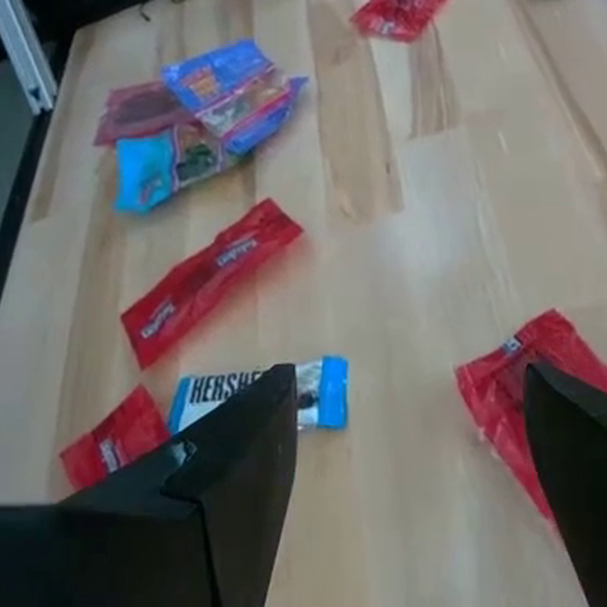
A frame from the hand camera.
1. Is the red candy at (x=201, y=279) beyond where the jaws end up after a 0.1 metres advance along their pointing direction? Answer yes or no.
yes
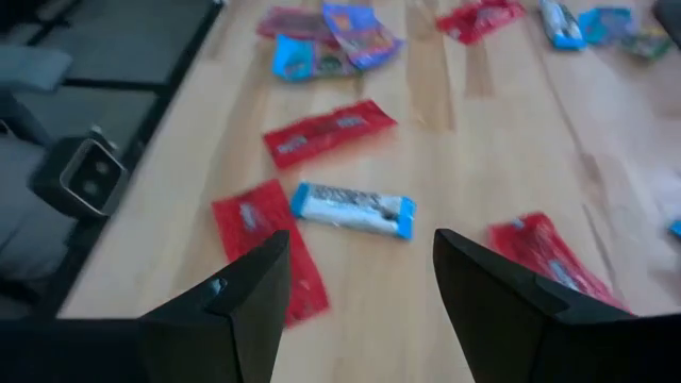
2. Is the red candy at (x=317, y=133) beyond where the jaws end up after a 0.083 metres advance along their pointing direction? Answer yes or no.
yes
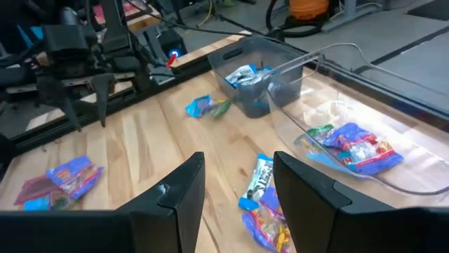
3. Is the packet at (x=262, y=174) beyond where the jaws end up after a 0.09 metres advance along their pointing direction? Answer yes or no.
yes
